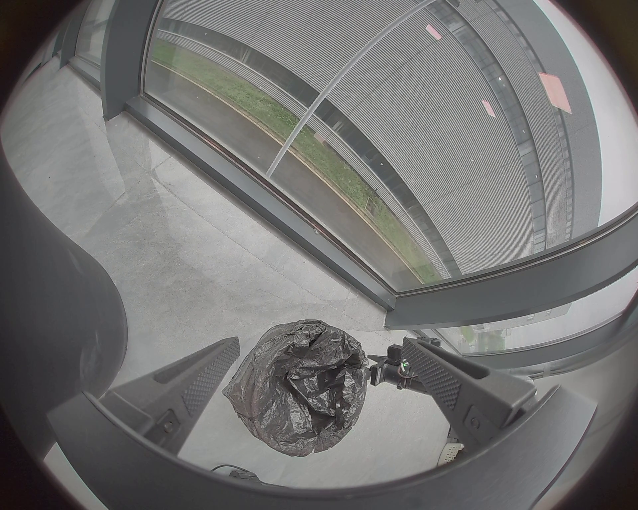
Seen from the camera, the point at (375, 268) lies at a depth of 68.2 centimeters.
Looking through the camera, the point at (228, 280) is about 41.6 centimeters away.
From where the picture was taken, the point at (181, 173) is about 39.8 centimeters away.
The nearer to the camera, of the point at (470, 259) and the point at (269, 117), is the point at (269, 117).
In this image, the depth of the point at (211, 169) is roughly 42.4 centimeters.
